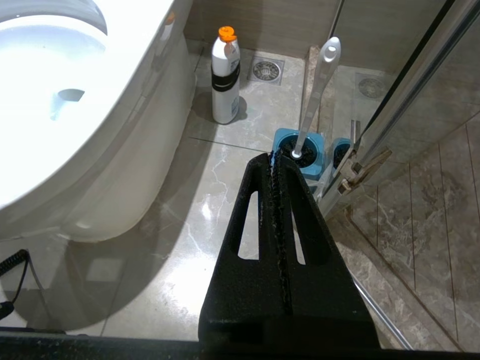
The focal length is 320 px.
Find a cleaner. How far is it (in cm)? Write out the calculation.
Pixel: (225, 75)
Edge pixels: (211, 75), (239, 75)
Span in the image = 239 - 211 = 28 px
Physical span ≈ 6.2 cm
Distance = focal length * physical span / span in the image = 320 * 6.2 / 28 = 70.9 cm
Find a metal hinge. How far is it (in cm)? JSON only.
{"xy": [360, 169], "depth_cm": 44.4}
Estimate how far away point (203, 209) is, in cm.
74.4
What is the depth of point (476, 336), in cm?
61.5
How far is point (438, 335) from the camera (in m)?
0.61
